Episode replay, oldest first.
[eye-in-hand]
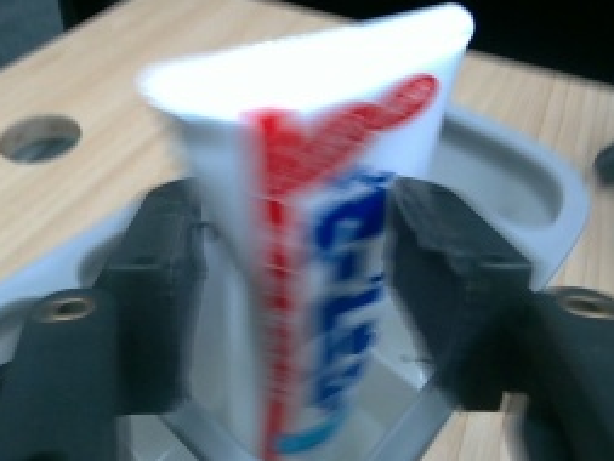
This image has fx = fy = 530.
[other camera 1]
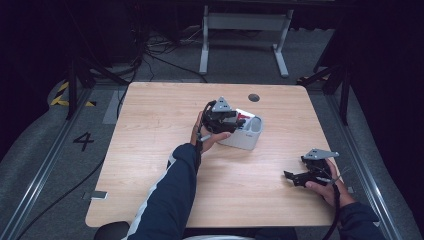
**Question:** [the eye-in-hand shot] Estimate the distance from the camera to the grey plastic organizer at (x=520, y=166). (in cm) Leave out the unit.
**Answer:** 15

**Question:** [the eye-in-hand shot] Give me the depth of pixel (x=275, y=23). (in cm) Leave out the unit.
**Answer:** 44

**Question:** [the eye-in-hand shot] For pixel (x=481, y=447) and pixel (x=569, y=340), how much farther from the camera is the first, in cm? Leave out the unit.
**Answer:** 14

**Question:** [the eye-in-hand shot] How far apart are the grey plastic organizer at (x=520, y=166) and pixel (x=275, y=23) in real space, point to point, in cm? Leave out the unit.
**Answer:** 34

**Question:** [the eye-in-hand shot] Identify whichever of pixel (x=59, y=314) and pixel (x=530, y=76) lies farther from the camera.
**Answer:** pixel (x=530, y=76)

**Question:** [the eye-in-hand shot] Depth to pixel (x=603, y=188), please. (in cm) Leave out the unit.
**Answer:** 32

